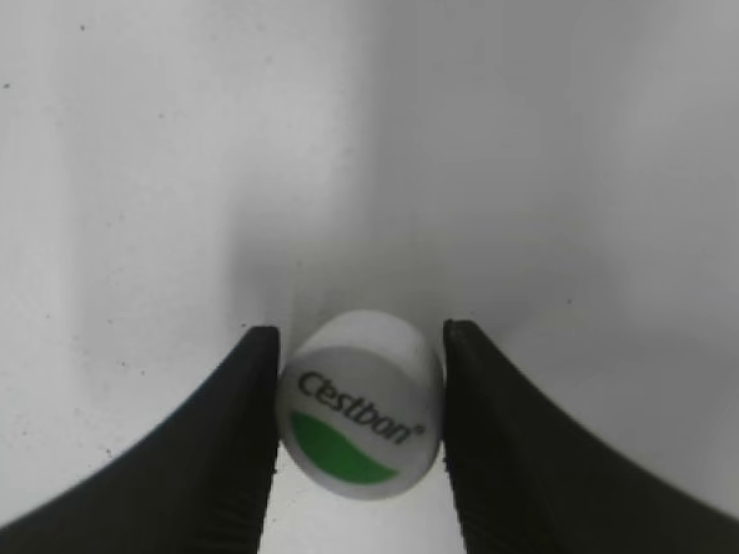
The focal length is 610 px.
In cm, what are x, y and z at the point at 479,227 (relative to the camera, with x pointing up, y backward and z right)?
(0.9, -11.1, 2.0)

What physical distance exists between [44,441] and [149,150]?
67 mm

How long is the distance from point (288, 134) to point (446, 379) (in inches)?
2.10

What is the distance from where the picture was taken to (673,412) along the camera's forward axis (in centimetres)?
12.1

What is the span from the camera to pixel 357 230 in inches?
4.43

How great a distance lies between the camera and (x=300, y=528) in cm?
13.4

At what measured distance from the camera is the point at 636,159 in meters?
0.106

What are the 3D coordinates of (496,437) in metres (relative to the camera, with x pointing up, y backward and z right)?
(-0.021, -0.084, 0.017)

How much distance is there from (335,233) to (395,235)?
0.036 ft

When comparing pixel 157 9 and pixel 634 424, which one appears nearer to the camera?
pixel 157 9

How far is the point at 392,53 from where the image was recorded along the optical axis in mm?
102

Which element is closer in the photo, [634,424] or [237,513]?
[237,513]

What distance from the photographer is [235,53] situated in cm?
10.3

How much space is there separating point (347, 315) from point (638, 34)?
0.226ft

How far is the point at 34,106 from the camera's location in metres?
0.108

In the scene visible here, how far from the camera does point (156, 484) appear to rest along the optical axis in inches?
2.81

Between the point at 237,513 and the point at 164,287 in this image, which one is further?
the point at 164,287

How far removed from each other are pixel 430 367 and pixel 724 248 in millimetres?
57

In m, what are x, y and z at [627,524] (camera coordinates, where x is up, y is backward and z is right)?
(-0.024, -0.062, 0.025)

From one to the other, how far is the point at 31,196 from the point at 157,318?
0.105ft

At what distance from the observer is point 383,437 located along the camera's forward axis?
104 mm
